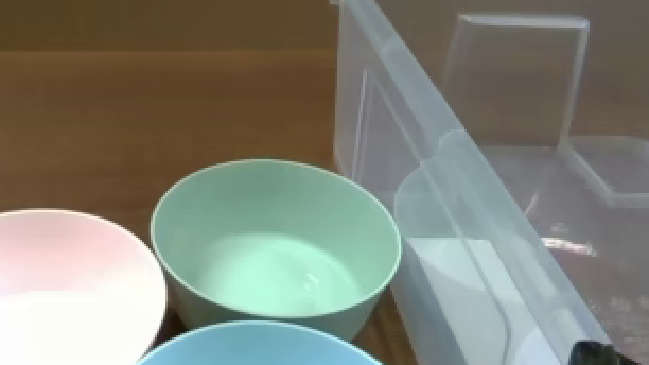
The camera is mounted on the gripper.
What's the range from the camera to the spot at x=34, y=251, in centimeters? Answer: That's 31.7cm.
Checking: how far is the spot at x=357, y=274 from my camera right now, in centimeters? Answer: The camera is 36.3cm from the spot at x=357, y=274.
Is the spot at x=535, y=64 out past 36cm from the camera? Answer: yep
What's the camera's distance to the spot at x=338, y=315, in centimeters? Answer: Close to 29.0cm.
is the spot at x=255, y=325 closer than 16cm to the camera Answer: nope
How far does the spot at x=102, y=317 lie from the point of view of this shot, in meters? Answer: The depth is 0.319m.
